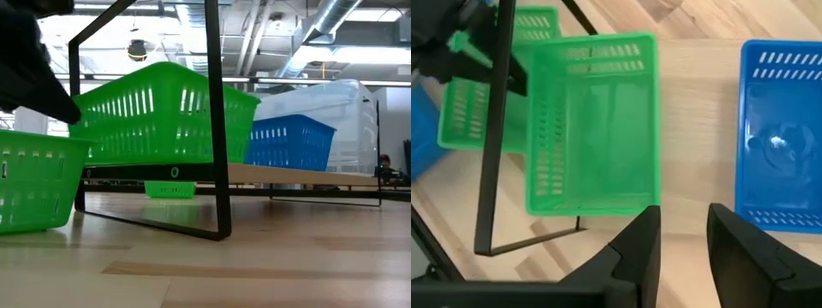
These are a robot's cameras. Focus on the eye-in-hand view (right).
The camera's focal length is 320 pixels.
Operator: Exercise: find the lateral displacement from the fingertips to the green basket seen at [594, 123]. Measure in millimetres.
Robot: Left 73 mm.
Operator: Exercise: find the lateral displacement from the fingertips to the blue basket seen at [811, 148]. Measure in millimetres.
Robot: Right 139 mm.
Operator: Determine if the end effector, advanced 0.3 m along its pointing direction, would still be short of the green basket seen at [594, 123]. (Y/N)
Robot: N.
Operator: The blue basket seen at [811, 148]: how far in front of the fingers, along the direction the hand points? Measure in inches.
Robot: 7.6 in.
